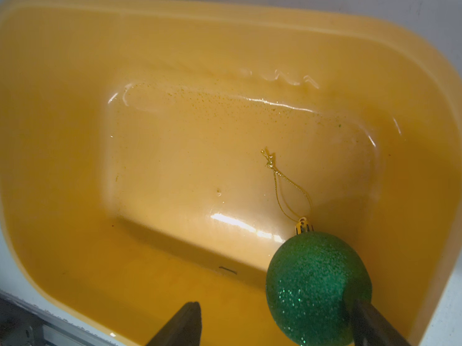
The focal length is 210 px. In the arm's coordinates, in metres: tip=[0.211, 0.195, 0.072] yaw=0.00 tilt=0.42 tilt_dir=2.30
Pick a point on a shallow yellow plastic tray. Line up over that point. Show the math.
Shallow yellow plastic tray: pixel (46, 128)
Where the gripper would land: (272, 300)
Error right in the picture ≈ -0.158 m
Error up in the picture ≈ 0.081 m
Picture right, in the arm's axes = (cos(yaw), sin(yaw)) = (cos(0.00), sin(0.00)) = (1.000, 0.000)
Picture up, in the arm's axes = (-sin(yaw), cos(yaw)) = (0.000, 1.000)
Move = error right × picture right + error up × picture up = -0.158 × (1.000, 0.000) + 0.081 × (0.000, 1.000) = (-0.158, 0.081) m
New position = tip + move = (0.211, 0.195) + (-0.158, 0.081) = (0.053, 0.276) m
Distance to move = √((-0.158)² + 0.081²) = 0.178 m
Already lined up (within 0.02 m)? 0.178 ≥ 0.02, so no
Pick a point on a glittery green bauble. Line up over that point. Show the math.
Glittery green bauble: pixel (318, 291)
Where the gripper would land: (272, 300)
Error right in the picture ≈ 0.021 m
Error up in the picture ≈ 0.010 m
Picture right, in the arm's axes = (cos(yaw), sin(yaw)) = (cos(0.00), sin(0.00)) = (1.000, 0.000)
Picture up, in the arm's axes = (-sin(yaw), cos(yaw)) = (0.000, 1.000)
Move = error right × picture right + error up × picture up = 0.021 × (1.000, 0.000) + 0.010 × (0.000, 1.000) = (0.021, 0.010) m
New position = tip + move = (0.211, 0.195) + (0.021, 0.010) = (0.232, 0.205) m
Distance to move = √(0.021² + 0.010²) = 0.023 m
Already lined up (within 0.02 m)? 0.023 ≥ 0.02, so no
